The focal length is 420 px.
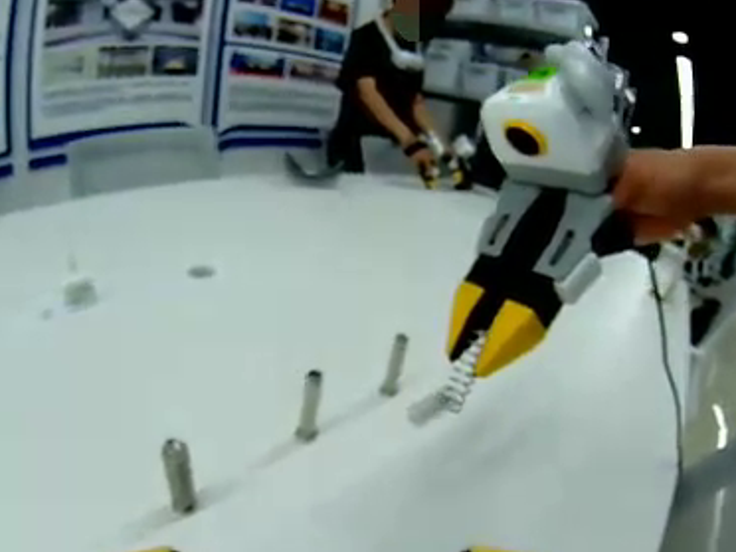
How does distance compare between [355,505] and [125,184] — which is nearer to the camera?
[355,505]

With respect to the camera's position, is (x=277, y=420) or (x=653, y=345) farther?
(x=653, y=345)

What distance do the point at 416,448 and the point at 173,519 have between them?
18.8 centimetres

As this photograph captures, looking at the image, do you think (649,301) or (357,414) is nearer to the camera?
(357,414)

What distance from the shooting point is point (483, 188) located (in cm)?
184.1

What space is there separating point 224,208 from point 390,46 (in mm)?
1003

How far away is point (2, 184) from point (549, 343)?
7.080 ft

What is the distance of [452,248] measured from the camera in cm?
83.0

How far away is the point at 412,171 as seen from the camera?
176.3cm

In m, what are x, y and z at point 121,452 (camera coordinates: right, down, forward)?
(-0.173, 0.119, 0.239)

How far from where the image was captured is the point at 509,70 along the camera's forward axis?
2334mm

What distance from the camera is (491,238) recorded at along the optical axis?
26.1cm

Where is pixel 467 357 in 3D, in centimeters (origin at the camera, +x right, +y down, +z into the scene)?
(6.0, 4.6, 24.3)

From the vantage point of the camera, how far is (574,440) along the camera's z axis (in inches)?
13.71

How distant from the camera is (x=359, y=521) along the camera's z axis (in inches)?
9.19

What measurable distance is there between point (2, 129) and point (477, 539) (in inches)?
85.96

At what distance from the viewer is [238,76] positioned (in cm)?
212.4

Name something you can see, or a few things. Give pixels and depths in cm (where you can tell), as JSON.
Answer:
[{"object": "upright end pin", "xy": [394, 365], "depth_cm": 35.1}, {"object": "spring", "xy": [450, 390]}]
